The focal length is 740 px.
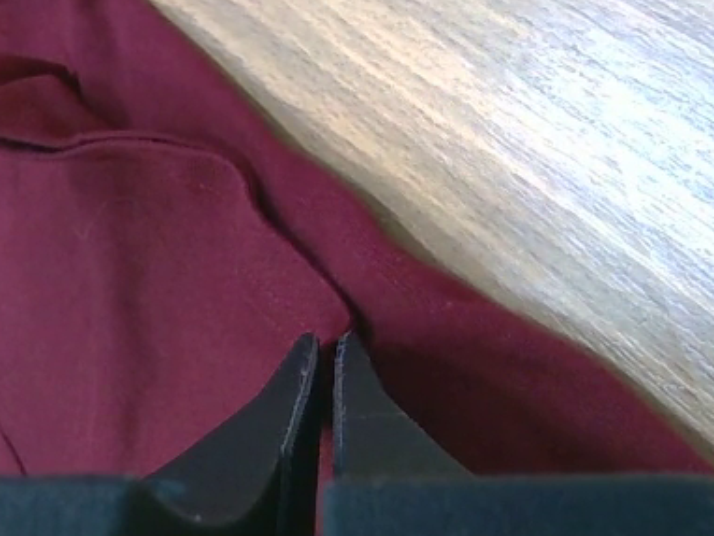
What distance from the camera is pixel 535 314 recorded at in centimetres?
13.9

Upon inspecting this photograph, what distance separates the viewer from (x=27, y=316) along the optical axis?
25.8cm

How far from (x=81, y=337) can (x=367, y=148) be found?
121 millimetres

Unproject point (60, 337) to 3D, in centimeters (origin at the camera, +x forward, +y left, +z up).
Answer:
(24.3, 9.8, -2.3)

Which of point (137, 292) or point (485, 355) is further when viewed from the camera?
point (137, 292)

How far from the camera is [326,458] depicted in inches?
3.39

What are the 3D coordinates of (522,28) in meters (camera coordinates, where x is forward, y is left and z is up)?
(0.144, -0.033, 0.047)

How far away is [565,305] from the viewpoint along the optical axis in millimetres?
136

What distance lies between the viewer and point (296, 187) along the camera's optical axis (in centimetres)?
17.5

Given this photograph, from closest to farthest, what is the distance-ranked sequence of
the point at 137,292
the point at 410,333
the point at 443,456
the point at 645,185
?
the point at 443,456, the point at 645,185, the point at 410,333, the point at 137,292

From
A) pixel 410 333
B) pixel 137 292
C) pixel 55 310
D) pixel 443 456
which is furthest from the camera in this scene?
pixel 55 310

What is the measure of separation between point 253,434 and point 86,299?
155mm

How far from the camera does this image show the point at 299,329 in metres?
0.169

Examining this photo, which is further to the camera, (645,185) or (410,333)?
(410,333)

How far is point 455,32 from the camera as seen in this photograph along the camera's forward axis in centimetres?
15.4

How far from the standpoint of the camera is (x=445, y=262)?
15.4 cm

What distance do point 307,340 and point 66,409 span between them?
131mm

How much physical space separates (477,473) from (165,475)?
0.249 feet

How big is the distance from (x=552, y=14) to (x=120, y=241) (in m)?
0.139

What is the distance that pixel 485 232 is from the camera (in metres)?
0.148

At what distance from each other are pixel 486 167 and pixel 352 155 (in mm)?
37

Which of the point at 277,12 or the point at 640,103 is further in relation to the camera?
the point at 277,12

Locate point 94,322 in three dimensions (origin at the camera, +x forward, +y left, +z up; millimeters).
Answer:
(226, 81, -17)
